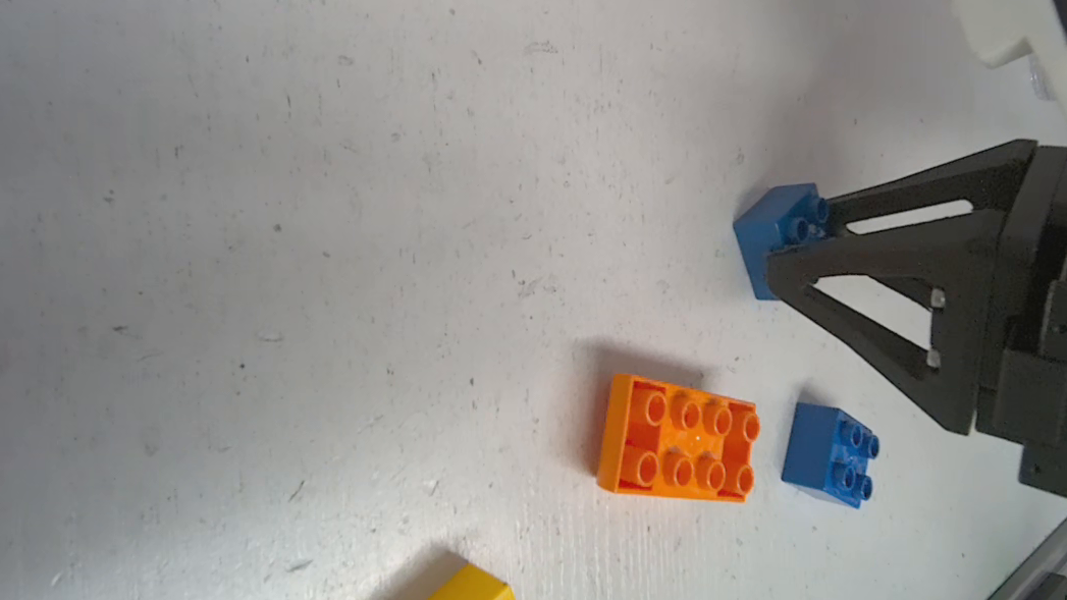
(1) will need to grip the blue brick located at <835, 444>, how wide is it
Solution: 3.5 centimeters.
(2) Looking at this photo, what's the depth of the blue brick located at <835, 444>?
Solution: 27.7 centimeters.
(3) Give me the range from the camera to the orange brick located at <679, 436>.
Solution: 22.1 centimeters.
